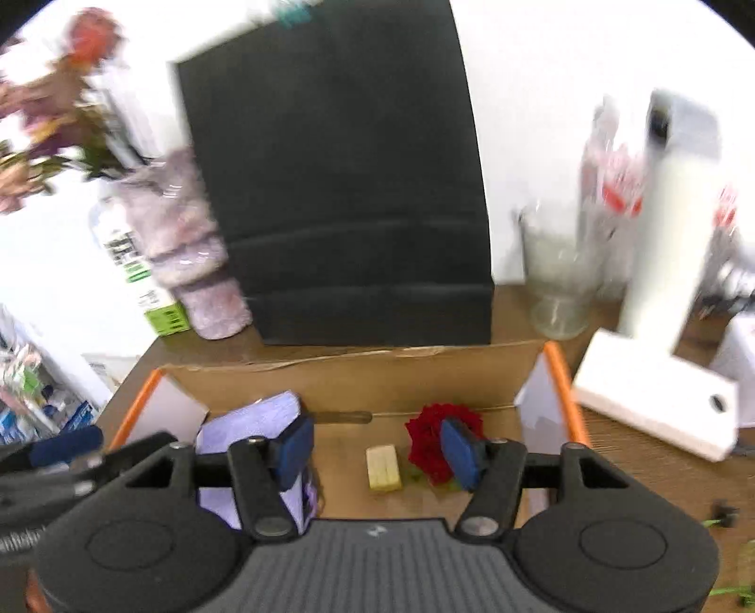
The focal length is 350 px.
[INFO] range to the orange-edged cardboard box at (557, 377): 19.0 cm
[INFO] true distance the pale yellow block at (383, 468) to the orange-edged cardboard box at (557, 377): 13.0 cm
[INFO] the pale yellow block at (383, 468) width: 2.2 cm
